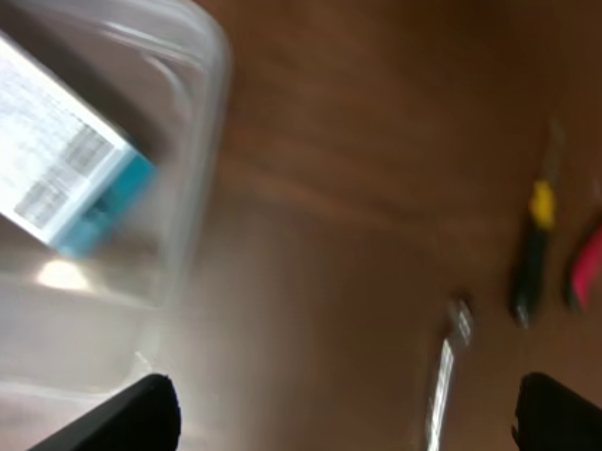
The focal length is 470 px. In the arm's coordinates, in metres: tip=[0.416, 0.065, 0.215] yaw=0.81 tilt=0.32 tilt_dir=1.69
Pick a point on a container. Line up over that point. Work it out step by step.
Container: pixel (13, 318)
Going straight down, the gripper lands at: (269, 231)
Error right in the image ~ -0.163 m
Error up in the image ~ -0.052 m
Image right, in the arm's axes = (cos(yaw), sin(yaw)) = (cos(0.81), sin(0.81)) = (0.689, 0.724)
Image up, in the arm's axes = (-sin(yaw), cos(yaw)) = (-0.724, 0.689)
Move = error right * image right + error up * image up = -0.163 * (0.689, 0.724) + (-0.052) * (-0.724, 0.689) = (-0.075, -0.154) m
Target = tip + move = (0.416, 0.065) + (-0.075, -0.154) = (0.341, -0.089) m
Length of the move = sqrt((-0.075)**2 + (-0.154)**2) = 0.171 m
Lined up to begin with (within 0.02 m)? 0.171 >= 0.02, so no
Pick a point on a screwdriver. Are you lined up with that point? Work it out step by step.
Screwdriver: pixel (540, 214)
Going straight down, the gripper lands at: (269, 231)
Error right in the image ~ 0.193 m
Error up in the image ~ 0.009 m
Image right, in the arm's axes = (cos(yaw), sin(yaw)) = (cos(0.81), sin(0.81)) = (0.689, 0.724)
Image up, in the arm's axes = (-sin(yaw), cos(yaw)) = (-0.724, 0.689)
Move = error right * image right + error up * image up = 0.193 * (0.689, 0.724) + 0.009 * (-0.724, 0.689) = (0.126, 0.146) m
Target = tip + move = (0.416, 0.065) + (0.126, 0.146) = (0.542, 0.211) m
Length of the move = sqrt(0.126**2 + 0.146**2) = 0.193 m
Lined up (within 0.02 m)? 0.193 >= 0.02, so no
